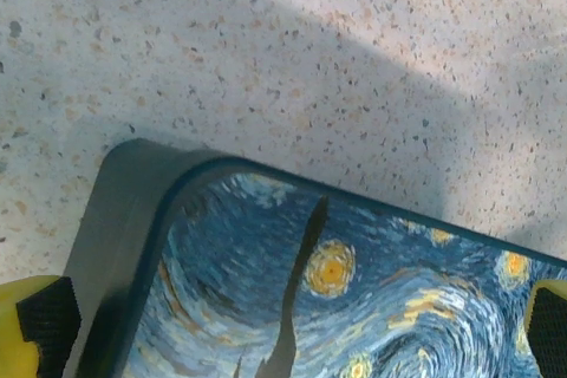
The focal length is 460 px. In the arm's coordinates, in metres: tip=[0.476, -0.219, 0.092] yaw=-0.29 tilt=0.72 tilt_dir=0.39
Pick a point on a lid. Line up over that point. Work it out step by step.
Lid: pixel (363, 324)
Spot straight below the gripper: (293, 299)
Gap right in the picture ≈ 0.019 m
Gap up in the picture ≈ -0.010 m
Picture right, in the arm's axes = (cos(yaw), sin(yaw)) = (cos(-0.29), sin(-0.29)) = (0.958, -0.286)
Picture up, in the arm's axes = (-sin(yaw), cos(yaw)) = (0.286, 0.958)
Move = gap right × picture right + gap up × picture up = 0.019 × (0.958, -0.286) + (-0.010) × (0.286, 0.958) = (0.015, -0.015) m
New position = tip + move = (0.476, -0.219) + (0.015, -0.015) = (0.491, -0.234) m
Length of the move = √(0.015² + (-0.015)²) = 0.021 m
Lined up to begin with (within 0.02 m)? 0.021 ≥ 0.02, so no
